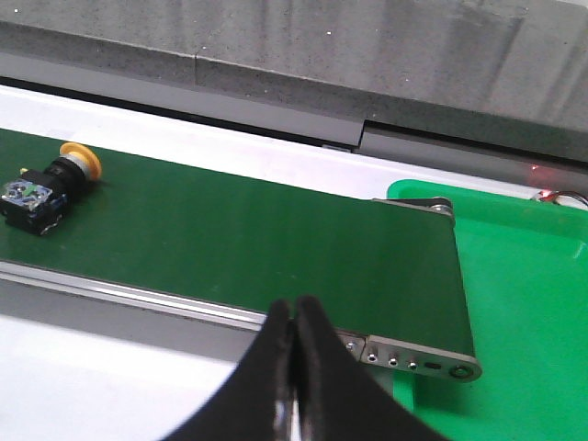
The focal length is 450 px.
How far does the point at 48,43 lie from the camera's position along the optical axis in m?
0.559

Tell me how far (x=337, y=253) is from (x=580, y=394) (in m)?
0.228

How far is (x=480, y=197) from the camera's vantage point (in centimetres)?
50.9

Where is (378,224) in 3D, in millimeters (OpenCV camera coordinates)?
(77, 13, 397)

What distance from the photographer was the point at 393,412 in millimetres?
67

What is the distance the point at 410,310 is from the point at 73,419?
24.3cm

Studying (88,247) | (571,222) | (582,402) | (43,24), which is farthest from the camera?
(43,24)

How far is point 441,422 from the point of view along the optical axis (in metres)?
0.337

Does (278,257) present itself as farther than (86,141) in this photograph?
No

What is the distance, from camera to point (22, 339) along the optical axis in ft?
1.133

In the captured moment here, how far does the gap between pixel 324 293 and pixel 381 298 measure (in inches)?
1.68

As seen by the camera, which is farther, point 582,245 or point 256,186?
point 582,245

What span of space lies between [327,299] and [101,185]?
0.217 m

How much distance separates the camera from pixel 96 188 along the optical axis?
387 mm

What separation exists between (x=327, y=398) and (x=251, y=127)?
0.555 metres

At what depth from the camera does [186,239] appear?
1.166 ft

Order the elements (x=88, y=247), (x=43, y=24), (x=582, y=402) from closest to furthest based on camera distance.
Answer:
(x=88, y=247)
(x=582, y=402)
(x=43, y=24)

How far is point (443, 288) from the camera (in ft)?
1.149

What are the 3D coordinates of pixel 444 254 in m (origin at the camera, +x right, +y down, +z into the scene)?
(0.128, 0.038, 0.378)

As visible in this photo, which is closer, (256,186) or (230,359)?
(230,359)

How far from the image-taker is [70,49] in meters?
0.558

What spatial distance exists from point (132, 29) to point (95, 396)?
440 millimetres

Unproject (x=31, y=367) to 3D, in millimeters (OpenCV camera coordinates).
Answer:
(-187, 114, 330)
